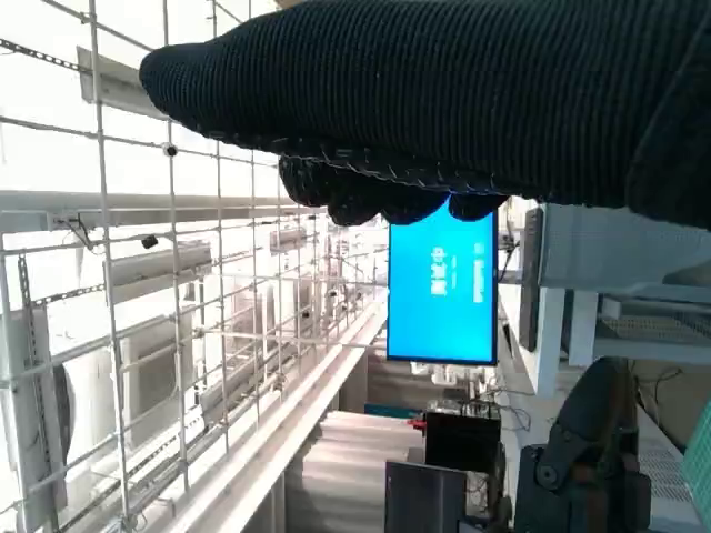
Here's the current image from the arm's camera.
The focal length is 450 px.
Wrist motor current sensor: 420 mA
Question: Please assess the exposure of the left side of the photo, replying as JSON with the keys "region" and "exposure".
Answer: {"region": "left side", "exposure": "overexposed"}

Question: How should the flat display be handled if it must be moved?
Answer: It should be held firmly by its frame, without pressing on the panel.

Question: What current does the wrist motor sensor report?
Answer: 420 mA

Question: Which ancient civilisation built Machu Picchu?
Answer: The Inca civilisation

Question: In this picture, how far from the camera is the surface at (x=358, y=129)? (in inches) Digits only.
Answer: 2.5

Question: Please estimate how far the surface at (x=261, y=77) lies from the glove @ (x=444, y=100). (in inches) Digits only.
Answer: 1.1

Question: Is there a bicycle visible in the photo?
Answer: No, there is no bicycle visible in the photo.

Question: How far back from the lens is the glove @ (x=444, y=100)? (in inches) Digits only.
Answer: 2.3

